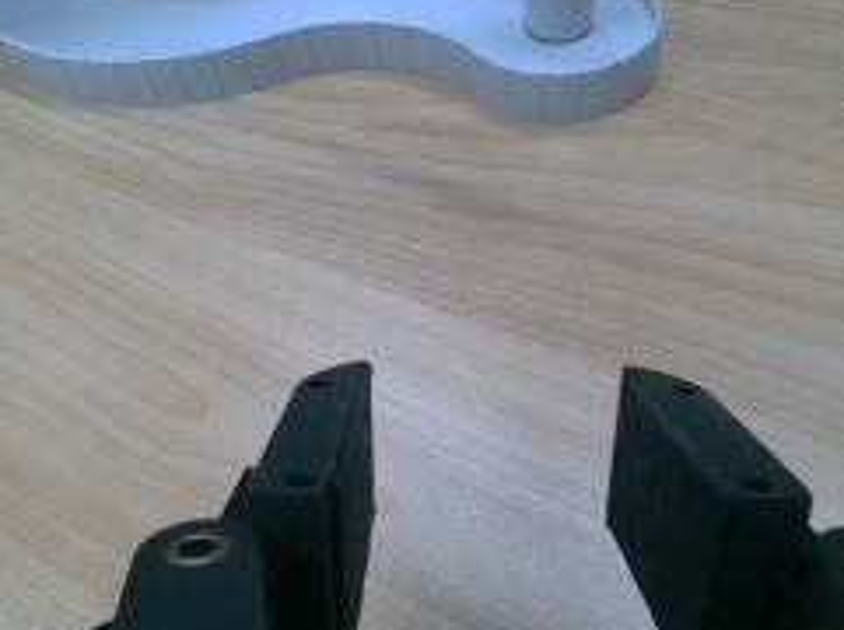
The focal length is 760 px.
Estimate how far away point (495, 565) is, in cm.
13.9
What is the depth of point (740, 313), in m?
0.168
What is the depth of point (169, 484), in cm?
15.5
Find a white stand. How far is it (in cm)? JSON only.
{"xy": [544, 47], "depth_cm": 21.1}
